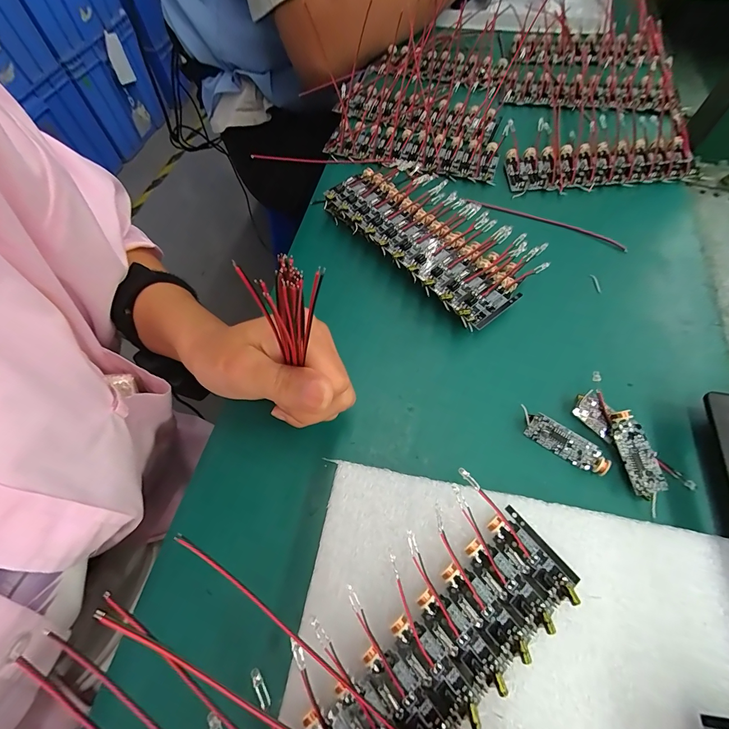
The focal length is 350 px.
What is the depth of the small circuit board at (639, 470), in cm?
18.8
